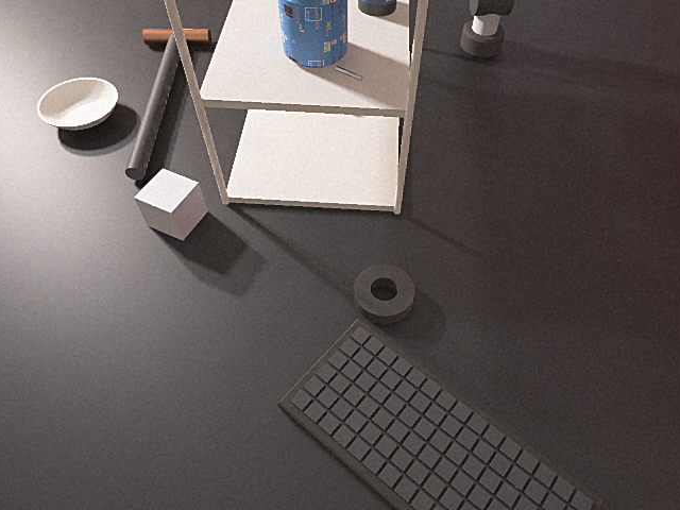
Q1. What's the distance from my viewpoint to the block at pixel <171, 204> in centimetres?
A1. About 63.6 cm

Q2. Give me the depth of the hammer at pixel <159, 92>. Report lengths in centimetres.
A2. About 80.9 cm

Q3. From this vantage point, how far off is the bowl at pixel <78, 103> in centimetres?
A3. About 82.5 cm

